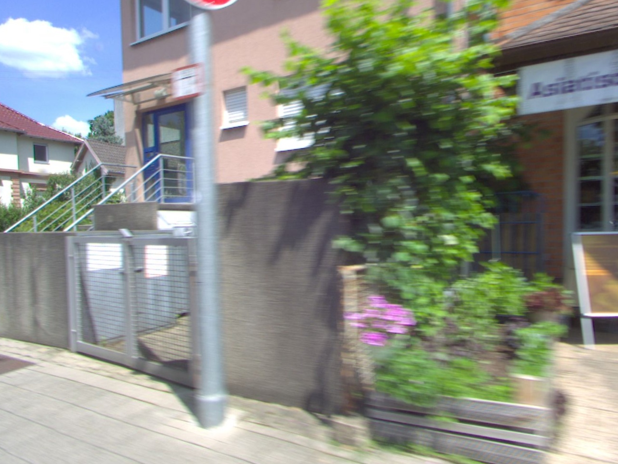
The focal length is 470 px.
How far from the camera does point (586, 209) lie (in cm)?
637

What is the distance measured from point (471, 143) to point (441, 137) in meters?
0.53

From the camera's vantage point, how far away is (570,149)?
6048mm

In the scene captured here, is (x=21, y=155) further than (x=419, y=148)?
Yes

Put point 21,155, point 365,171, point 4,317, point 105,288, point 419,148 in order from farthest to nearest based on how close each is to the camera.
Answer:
point 21,155, point 4,317, point 105,288, point 419,148, point 365,171

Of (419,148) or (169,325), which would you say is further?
(169,325)

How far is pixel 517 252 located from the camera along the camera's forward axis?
6.03 metres

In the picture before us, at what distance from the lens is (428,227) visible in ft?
12.9

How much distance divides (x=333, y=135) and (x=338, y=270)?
973 mm

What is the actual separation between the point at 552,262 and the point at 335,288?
4.28m

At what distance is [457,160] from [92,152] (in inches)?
1335

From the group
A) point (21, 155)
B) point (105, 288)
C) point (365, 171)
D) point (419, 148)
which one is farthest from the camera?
point (21, 155)

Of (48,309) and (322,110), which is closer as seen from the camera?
(322,110)

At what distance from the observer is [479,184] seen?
5262 millimetres

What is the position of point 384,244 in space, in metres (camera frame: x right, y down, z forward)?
(0.55, 0.09, 3.38)

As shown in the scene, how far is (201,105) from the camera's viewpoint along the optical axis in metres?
3.13

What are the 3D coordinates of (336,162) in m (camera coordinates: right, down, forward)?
(0.20, -0.47, 3.32)

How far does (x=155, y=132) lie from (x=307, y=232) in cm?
880

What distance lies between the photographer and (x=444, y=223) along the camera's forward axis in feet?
13.0

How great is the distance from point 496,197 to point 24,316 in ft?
19.2

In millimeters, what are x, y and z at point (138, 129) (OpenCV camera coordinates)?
(-3989, -2306, 11315)

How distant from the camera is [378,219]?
3.42m

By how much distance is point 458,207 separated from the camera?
459cm
